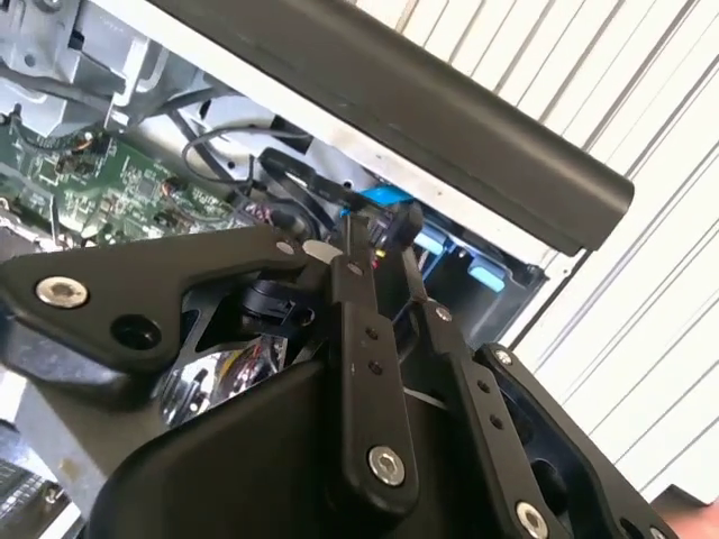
(1) Find the depth of the point at (234, 302). Use inches. Number only.
Solution: 4
(2) Can you tell how far the point at (308, 476) is from the camera in inches? Number only.
Solution: 3
(3) I'm trying to tell which is farther from the camera, the point at (580, 21) or the point at (495, 393).
Solution: point at (580, 21)
(4) For my depth test, please say which of the point at (546, 422) and the point at (347, 437) is the farther object.
Solution: point at (546, 422)
